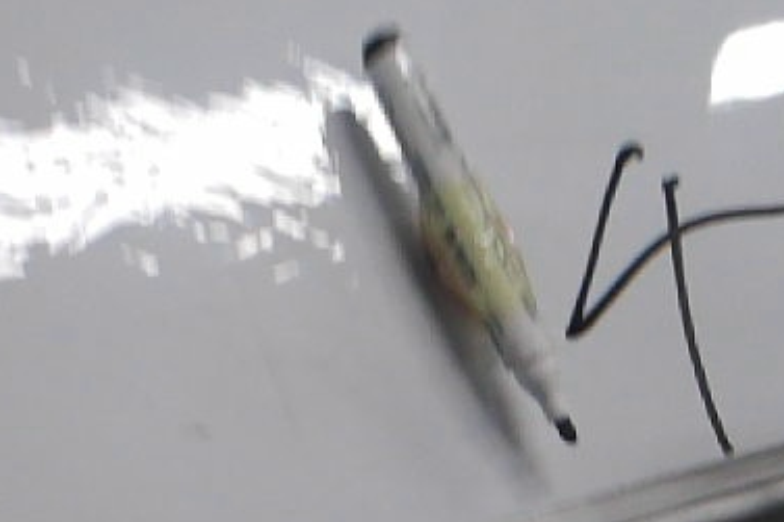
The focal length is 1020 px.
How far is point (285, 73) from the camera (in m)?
0.323
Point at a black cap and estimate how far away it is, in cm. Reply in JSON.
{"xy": [375, 48], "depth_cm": 31.1}
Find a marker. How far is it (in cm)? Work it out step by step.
Location: (471, 246)
Edges: (368, 39), (570, 442)
Apparent size = sqrt((570 - 368)^2 + (442 - 39)^2) = 451 px
Actual size: about 13.7 cm
Depth = focal length * actual size / apparent size = 1020 * 13.7 / 451 = 31.0 cm
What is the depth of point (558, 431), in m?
0.310
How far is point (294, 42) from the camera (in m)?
0.328
